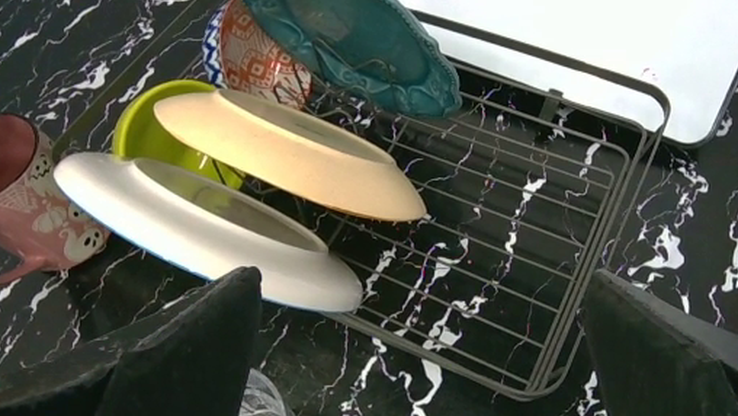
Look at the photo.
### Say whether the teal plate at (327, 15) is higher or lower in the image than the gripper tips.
higher

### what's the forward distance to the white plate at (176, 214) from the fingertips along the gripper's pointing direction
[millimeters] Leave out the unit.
106

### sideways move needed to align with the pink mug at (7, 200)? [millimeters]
296 left

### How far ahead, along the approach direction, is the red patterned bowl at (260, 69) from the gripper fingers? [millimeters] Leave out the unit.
353

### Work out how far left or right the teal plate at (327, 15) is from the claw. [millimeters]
75 left

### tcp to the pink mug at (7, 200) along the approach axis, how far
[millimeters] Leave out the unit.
185

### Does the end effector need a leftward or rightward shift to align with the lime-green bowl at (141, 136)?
left

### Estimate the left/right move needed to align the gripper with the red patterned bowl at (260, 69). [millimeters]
146 left

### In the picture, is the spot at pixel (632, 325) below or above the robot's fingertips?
below

